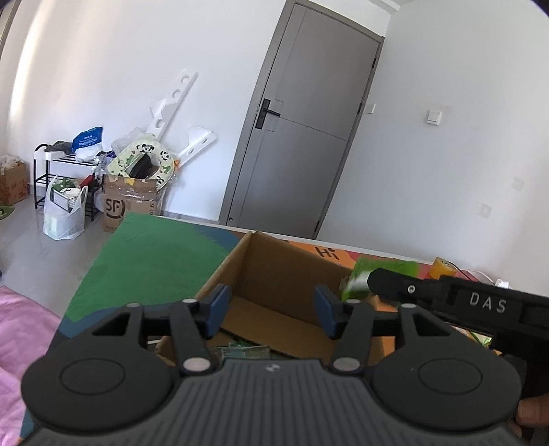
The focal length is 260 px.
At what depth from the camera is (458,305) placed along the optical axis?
0.10 meters

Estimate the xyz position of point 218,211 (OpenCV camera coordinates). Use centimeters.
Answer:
(-42.3, -14.2, 196.2)

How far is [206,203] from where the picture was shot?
191.1 cm

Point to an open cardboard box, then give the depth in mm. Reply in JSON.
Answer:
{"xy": [223, 271], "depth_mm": 219}

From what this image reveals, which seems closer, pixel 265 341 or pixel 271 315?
pixel 265 341

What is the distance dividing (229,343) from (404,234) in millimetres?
1282

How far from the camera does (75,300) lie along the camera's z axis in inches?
8.91

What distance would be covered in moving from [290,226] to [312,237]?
0.23 metres

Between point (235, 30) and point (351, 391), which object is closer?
point (351, 391)

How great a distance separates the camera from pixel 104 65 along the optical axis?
124.8 cm

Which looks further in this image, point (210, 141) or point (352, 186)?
point (352, 186)

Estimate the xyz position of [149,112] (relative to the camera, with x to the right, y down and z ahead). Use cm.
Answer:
(-86.3, -81.9, 150.7)

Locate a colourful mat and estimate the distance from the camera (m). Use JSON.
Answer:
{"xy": [154, 254], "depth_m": 0.366}

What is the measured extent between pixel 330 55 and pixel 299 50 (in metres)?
0.25

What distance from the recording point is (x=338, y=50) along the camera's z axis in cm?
157.5

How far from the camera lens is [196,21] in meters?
1.28

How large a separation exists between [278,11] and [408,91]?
1.08 metres

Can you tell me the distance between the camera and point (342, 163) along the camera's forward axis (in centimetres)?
200.0

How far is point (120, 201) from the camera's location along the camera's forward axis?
143.1 cm
